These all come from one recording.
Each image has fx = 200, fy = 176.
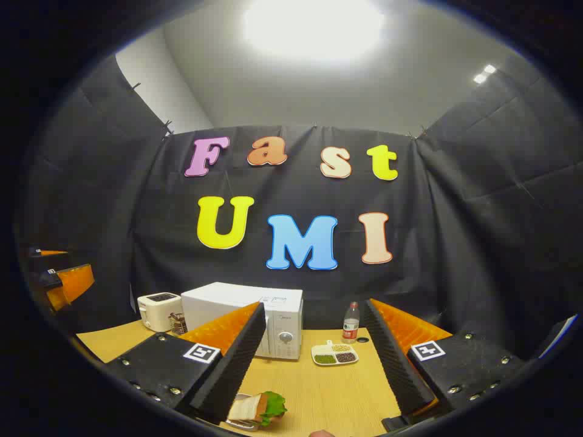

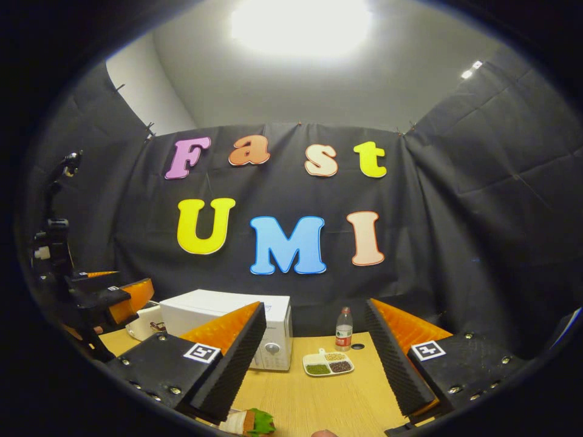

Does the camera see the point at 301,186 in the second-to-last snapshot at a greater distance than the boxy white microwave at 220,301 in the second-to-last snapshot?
Yes.
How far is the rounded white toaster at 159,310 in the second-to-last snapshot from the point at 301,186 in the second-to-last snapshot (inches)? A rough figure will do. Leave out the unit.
37
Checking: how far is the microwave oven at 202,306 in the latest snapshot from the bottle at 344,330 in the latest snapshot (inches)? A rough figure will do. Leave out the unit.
19
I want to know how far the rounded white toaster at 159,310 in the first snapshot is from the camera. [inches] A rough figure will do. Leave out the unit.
21
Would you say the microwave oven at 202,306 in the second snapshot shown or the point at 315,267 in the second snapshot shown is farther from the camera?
point at 315,267 in the second snapshot shown
